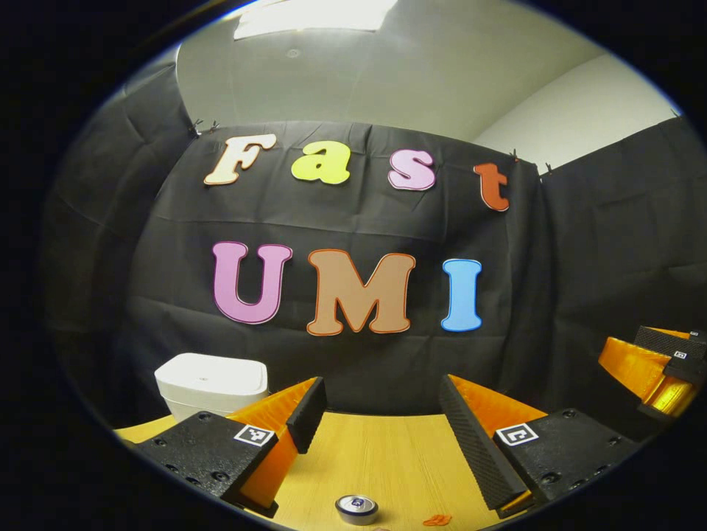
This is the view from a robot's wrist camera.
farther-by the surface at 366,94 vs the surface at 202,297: 29.8 in
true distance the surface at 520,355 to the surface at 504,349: 2.5 in
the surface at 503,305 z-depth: 25.6 in
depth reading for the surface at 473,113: 53.7 in
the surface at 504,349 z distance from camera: 24.5 in
